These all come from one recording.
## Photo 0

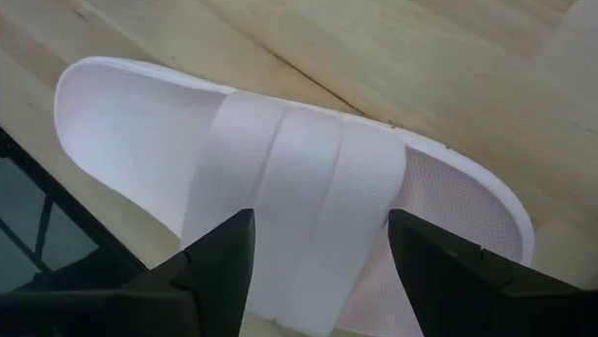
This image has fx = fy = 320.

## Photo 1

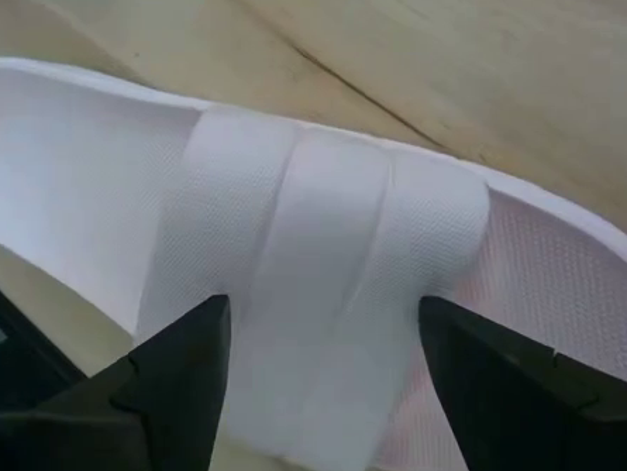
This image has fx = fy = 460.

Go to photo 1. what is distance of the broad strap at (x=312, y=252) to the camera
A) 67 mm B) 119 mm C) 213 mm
B
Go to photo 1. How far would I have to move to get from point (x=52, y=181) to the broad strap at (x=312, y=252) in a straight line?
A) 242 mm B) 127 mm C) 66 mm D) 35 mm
B
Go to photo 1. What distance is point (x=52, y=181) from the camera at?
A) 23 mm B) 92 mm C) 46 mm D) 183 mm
D
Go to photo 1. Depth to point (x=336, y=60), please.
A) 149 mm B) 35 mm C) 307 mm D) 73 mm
A
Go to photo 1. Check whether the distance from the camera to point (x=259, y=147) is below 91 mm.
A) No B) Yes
A
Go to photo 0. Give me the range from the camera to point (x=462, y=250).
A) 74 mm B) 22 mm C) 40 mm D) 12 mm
A
